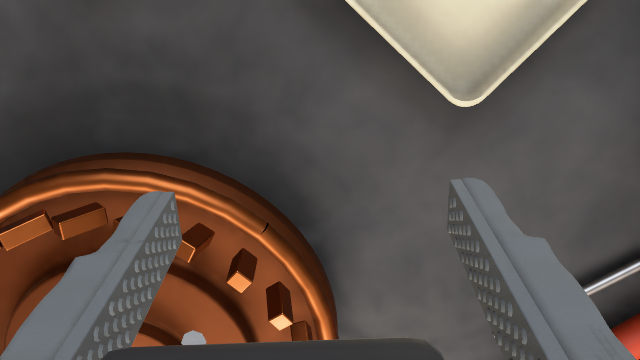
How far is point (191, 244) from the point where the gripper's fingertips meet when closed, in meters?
0.10

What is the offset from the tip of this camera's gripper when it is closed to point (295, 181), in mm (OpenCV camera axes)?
(-11, -8, 139)

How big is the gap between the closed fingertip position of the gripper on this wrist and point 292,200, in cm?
14.4

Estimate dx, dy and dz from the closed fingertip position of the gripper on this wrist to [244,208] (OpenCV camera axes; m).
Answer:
(-0.036, 0.005, 0.117)

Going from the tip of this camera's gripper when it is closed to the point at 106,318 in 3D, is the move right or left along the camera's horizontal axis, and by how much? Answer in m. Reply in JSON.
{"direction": "left", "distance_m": 0.041}

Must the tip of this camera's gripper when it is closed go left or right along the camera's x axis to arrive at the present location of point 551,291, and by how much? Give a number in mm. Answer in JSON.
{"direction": "right", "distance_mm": 47}

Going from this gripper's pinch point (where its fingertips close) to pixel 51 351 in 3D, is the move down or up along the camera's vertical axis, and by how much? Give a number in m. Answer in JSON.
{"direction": "down", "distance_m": 0.021}

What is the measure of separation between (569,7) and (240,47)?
0.16 meters

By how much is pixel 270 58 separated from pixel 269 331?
0.15m

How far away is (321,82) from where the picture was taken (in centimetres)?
28.7

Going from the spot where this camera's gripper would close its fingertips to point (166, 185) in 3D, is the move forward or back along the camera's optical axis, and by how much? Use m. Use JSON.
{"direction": "forward", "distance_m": 0.107}

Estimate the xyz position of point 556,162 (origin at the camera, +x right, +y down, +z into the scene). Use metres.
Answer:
(0.129, -0.010, 0.303)

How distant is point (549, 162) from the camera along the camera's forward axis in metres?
0.30

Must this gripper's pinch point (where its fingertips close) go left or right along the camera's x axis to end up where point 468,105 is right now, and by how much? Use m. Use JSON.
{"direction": "right", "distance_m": 0.074}

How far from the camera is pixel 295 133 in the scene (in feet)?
0.97

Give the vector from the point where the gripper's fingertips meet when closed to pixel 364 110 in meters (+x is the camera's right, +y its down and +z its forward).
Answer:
(0.026, -0.046, 0.124)

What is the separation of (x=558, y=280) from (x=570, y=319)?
0.042 feet

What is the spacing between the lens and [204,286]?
0.968 feet

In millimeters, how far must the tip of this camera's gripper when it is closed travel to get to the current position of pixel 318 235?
154

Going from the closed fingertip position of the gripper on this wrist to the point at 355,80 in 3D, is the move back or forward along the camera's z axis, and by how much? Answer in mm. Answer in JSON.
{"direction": "forward", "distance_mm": 118}
